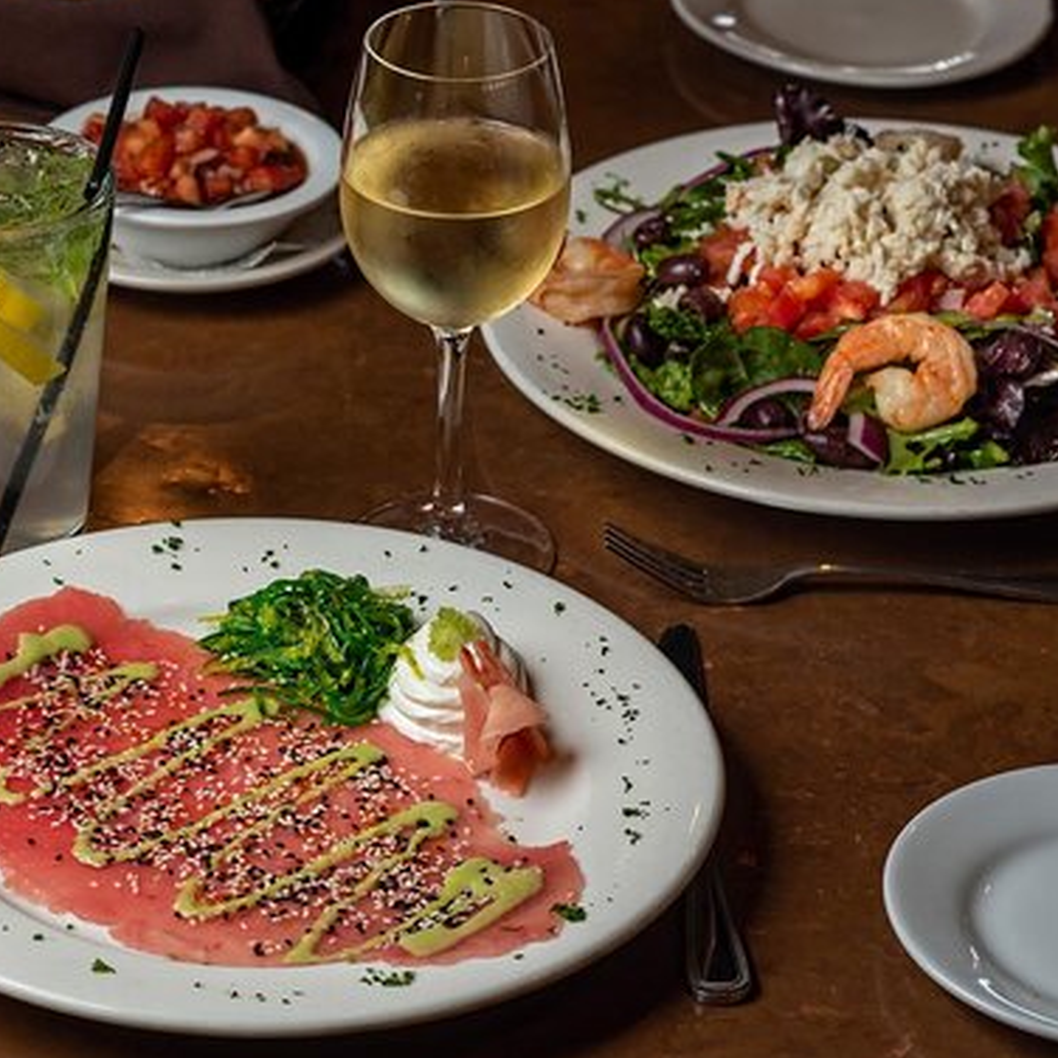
Query: For this image, determine the depth of the white dinner plate located at column 175, row 586.
1. 0.65 m
2. 6.72 m
3. 3.09 m
4. 1.42 m
Result: 4. 1.42 m
Query: Does the tuna carpaccio plate located at column 144, row 884 lie beyond 2.6 m of the camera?
1. Yes
2. No
Result: 2. No
Query: Please tell me the depth of the fork located at column 859, row 575 as seen from the camera.
1. 1.47 m
2. 0.91 m
Result: 1. 1.47 m
Query: What's the z-distance of the wine glass located at column 454, row 215 from the camera?
1. 0.97 m
2. 1.39 m
Result: 2. 1.39 m
Query: Say which is nearer to the lens: point column 40, row 814 or point column 181, row 313.
1. point column 181, row 313
2. point column 40, row 814
Result: 2. point column 40, row 814
Query: Depth reading at point column 412, row 133?
1. 1.39 m
2. 0.49 m
3. 0.29 m
4. 0.83 m
Result: 1. 1.39 m
